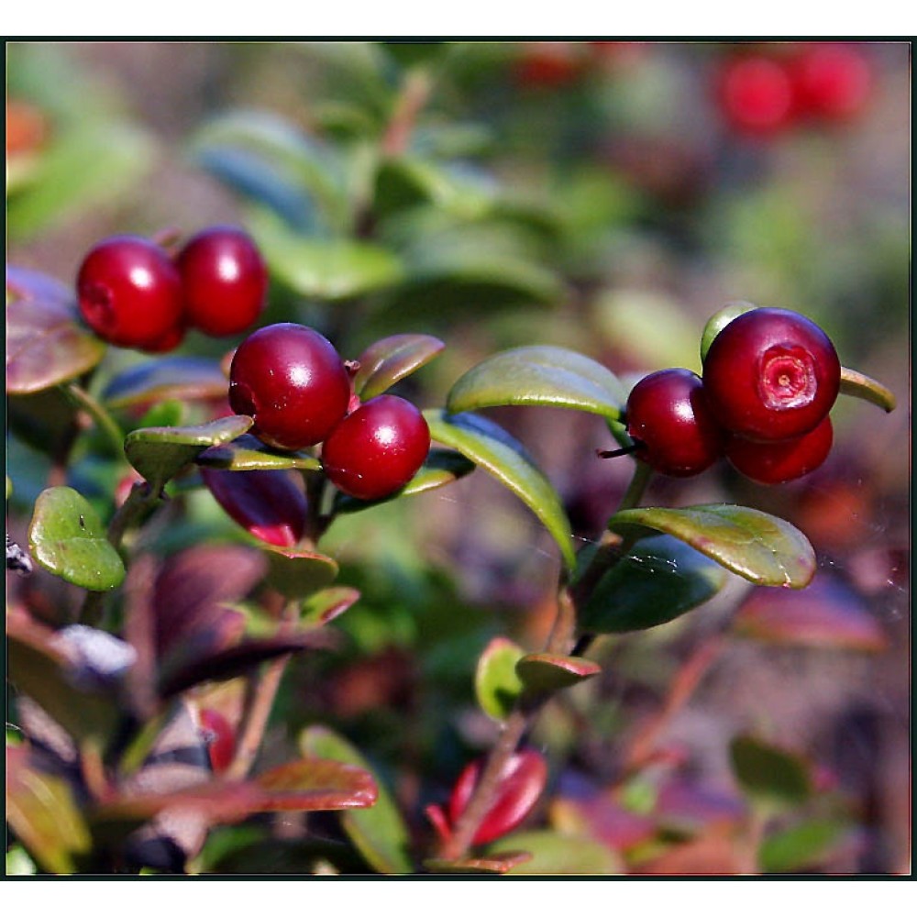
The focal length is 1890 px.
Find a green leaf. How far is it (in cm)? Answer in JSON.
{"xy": [731, 540], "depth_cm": 11.9}
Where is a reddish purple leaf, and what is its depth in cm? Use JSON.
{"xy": [812, 618], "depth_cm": 18.1}
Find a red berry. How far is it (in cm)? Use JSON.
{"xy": [771, 375], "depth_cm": 12.0}
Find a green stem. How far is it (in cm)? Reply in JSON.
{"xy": [97, 415], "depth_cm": 14.7}
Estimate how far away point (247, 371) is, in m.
0.124
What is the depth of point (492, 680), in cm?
14.4
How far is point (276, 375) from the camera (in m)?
0.122
